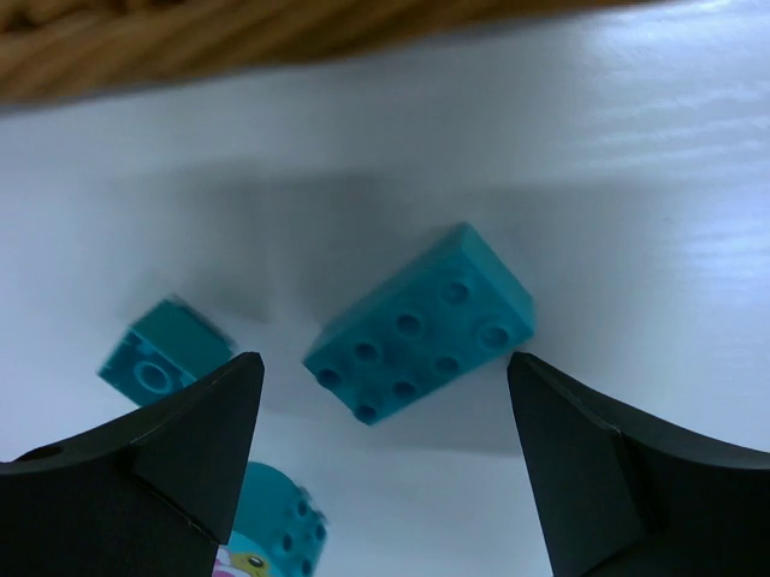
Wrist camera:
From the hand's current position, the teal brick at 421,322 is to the right.
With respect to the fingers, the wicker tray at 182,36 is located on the left.
